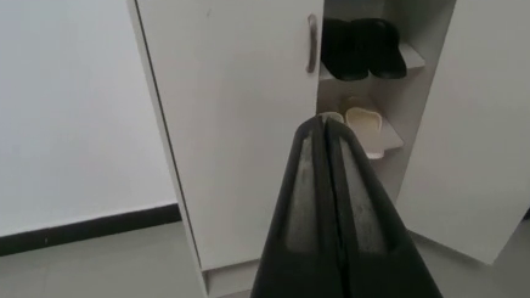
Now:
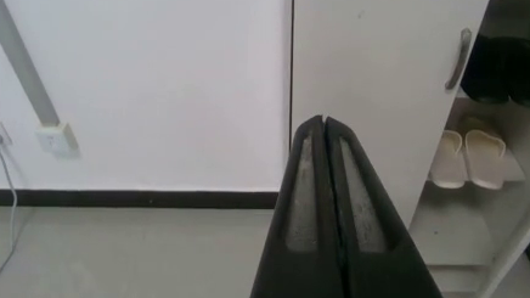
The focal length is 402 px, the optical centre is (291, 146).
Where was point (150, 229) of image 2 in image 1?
[49, 269]
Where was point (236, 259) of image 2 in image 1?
[150, 279]
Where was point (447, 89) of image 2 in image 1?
[309, 73]
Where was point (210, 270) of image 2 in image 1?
[124, 297]
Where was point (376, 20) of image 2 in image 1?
[223, 16]
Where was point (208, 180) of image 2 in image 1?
[106, 205]
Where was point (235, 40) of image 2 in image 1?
[101, 55]
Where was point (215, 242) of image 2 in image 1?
[125, 267]
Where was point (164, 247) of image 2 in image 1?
[69, 285]
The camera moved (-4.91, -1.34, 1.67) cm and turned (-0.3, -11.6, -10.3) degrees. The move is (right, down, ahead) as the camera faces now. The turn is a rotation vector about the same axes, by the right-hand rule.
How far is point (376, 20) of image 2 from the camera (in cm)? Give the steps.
Same point in image 1: (223, 16)
Lens distortion: small
Without the rotation = (223, 16) rotated by (0.3, 11.6, 10.3) degrees = (329, 12)
Shift in x = 329 - 376 = -47 px
Pixels from centre = 329 - 291 = 38 px
Depth = (focal length * move right - pixels from centre * move ahead) / shift = (402 * (-4.91) - 38 * 1.67) / (-47) = (-1973.82 - 63.46) / (-47) = -2037.28 / (-47) = 43.3 cm
